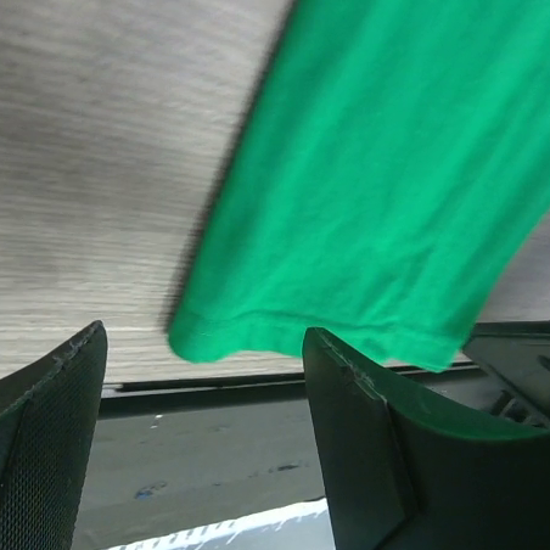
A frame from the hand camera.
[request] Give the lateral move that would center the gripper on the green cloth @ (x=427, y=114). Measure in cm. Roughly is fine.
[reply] It's 9 centimeters to the right.
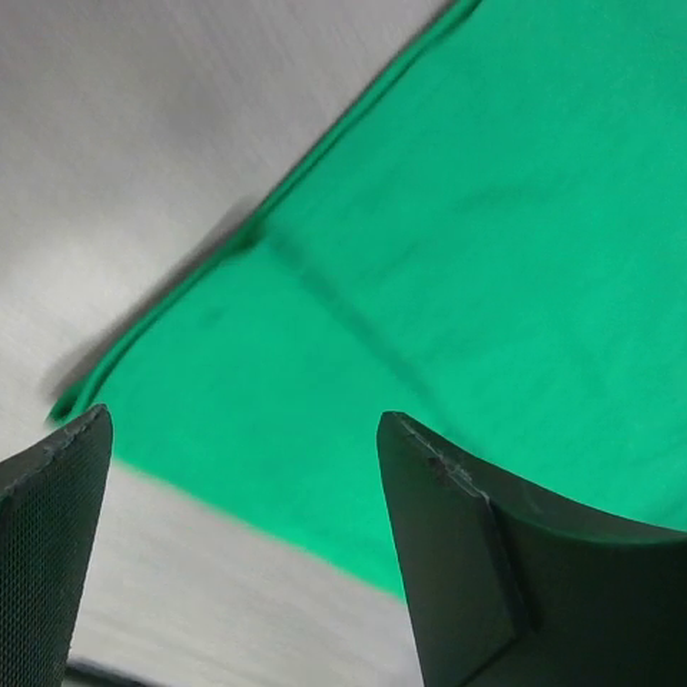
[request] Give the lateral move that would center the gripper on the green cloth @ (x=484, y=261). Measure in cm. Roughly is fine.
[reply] It's 11 centimeters to the right.
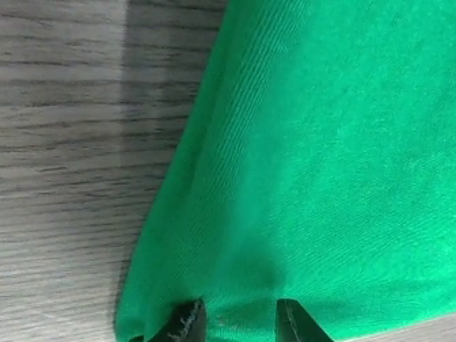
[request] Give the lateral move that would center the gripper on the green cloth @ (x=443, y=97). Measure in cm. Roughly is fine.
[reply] It's 5 centimeters to the right.
